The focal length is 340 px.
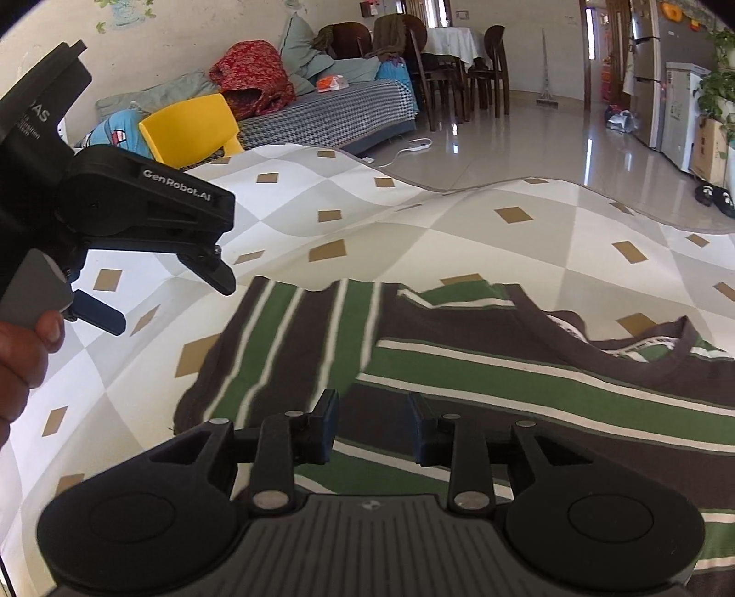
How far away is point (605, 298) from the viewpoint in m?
0.281

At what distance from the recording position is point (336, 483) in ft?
0.553

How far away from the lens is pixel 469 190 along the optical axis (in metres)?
0.541

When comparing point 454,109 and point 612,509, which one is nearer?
point 612,509

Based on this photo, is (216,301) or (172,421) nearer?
(172,421)

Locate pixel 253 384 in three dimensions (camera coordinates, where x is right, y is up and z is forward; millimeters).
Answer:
(-87, -49, 241)

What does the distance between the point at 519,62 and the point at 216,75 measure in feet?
12.472

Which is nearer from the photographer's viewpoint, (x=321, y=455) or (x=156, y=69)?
(x=321, y=455)

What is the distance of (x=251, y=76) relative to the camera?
104.7 centimetres

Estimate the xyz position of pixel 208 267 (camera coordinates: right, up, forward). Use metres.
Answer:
(-0.093, 0.029, 0.180)

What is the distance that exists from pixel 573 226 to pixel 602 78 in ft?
15.253

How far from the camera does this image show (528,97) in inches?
129.36

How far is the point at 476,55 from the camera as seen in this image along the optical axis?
179.9 cm

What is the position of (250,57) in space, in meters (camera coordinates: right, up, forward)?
(-0.525, 1.146, 1.107)

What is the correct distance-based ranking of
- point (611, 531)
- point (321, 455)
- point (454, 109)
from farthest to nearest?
point (454, 109) > point (321, 455) > point (611, 531)

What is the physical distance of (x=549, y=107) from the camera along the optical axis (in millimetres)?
2889

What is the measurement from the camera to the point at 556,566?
0.036 meters

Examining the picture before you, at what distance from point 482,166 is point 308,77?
122.1cm

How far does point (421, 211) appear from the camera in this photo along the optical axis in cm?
46.0

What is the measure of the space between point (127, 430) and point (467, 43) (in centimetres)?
268.9

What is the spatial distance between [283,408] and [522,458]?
0.174 m

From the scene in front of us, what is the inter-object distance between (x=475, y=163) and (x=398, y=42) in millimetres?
998

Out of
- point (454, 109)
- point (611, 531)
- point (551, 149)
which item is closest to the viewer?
point (611, 531)
